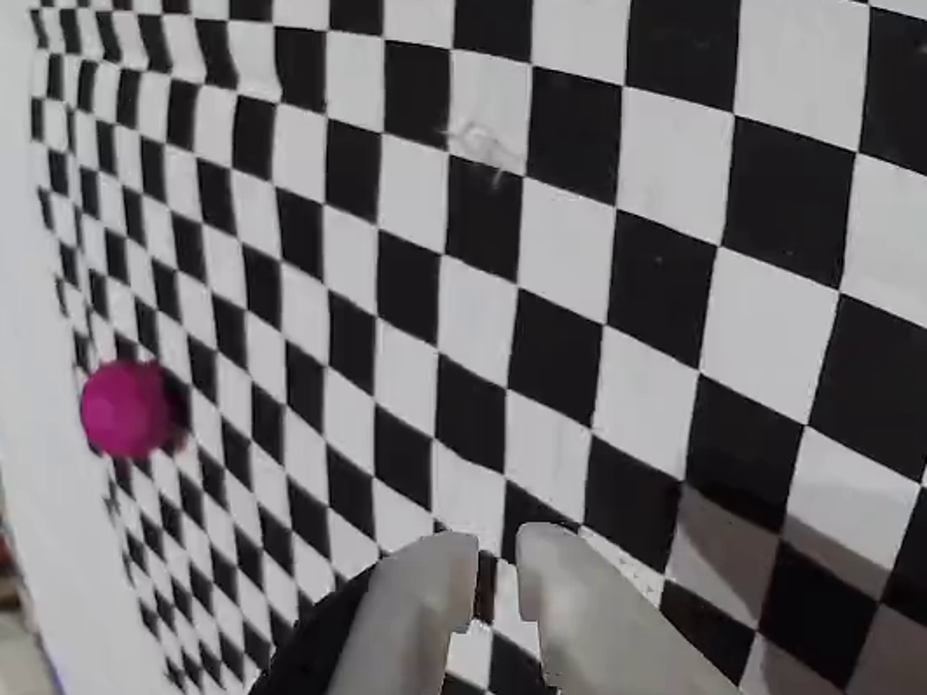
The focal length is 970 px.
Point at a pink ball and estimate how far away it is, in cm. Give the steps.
Pixel: (126, 409)
Edge pixels: (127, 362), (127, 456)
Span in the image = 456 − 362 = 94 px
Physical span ≈ 3.1 cm
Depth = focal length × physical span ÷ span in the image = 970 × 3.1 ÷ 94 = 32.0 cm
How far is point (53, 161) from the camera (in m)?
0.347
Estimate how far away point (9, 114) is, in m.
0.384
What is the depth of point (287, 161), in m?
0.214
